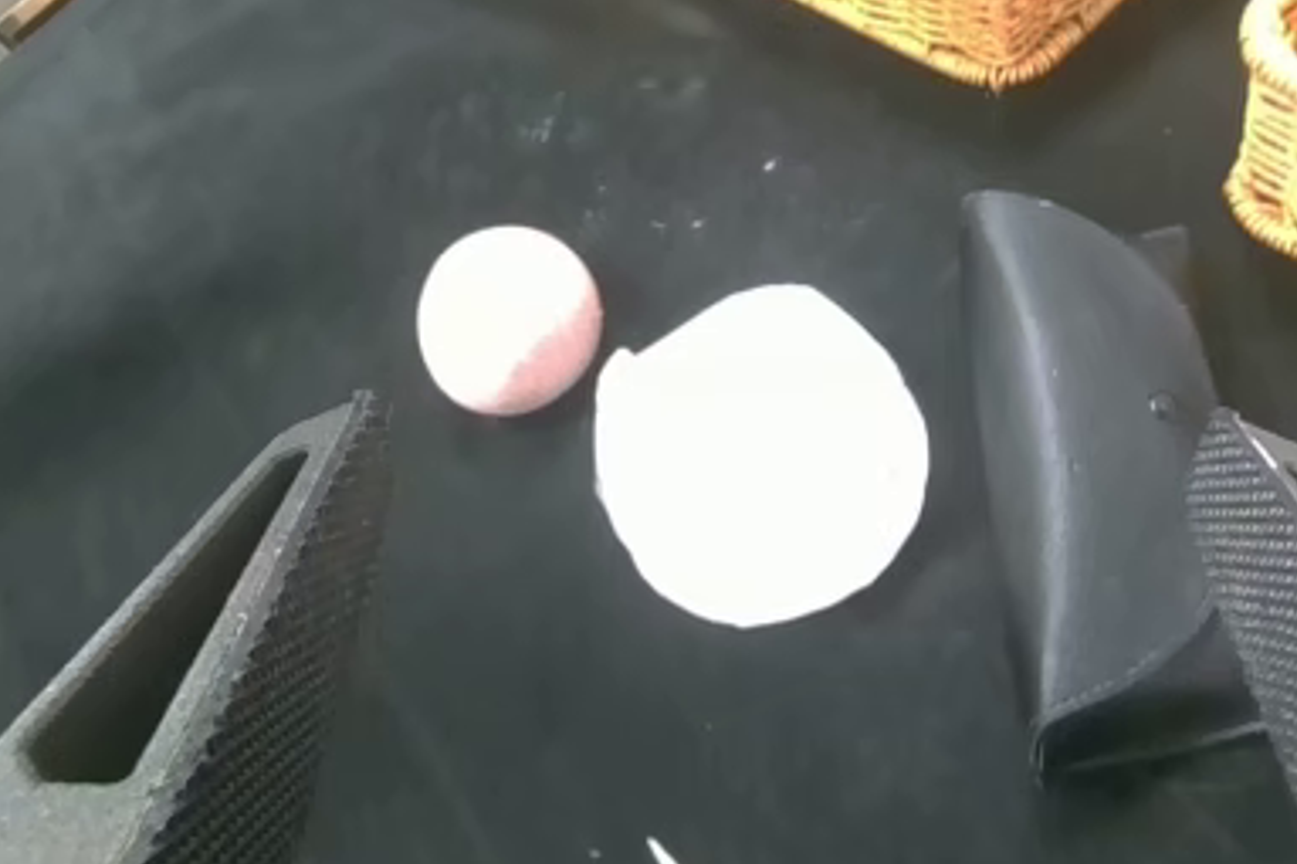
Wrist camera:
Q1. Does the pink bun measure less than 2.7 centimeters from side to side?
A1. No.

Q2. At what distance from the camera does the pink bun appear? Tell me briefly.
A2. In camera coordinates, the pink bun has a depth of 38.6 centimeters.

